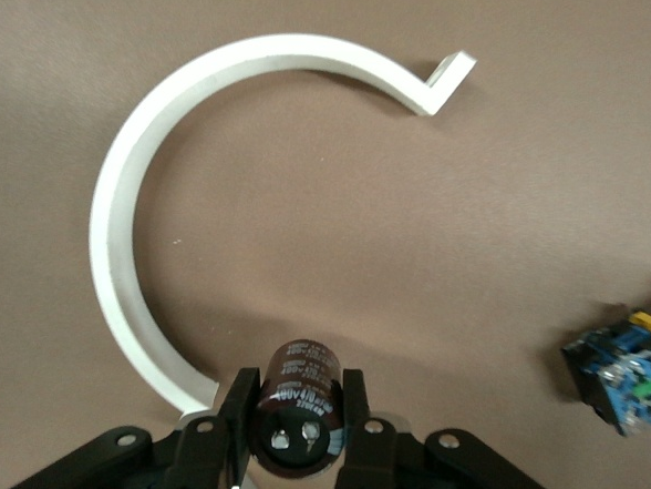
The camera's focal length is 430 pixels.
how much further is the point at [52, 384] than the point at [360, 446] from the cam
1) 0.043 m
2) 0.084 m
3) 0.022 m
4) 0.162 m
2)
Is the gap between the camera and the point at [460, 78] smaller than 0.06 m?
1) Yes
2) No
2)
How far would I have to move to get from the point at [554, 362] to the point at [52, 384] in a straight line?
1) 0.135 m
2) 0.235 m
2)
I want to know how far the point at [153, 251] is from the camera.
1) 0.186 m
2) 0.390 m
1)
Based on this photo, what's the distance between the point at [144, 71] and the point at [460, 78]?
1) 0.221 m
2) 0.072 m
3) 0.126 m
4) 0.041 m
3)
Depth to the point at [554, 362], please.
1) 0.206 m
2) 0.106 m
1)
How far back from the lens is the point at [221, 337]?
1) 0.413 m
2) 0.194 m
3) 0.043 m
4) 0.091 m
2)
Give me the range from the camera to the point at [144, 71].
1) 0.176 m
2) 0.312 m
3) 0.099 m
1)
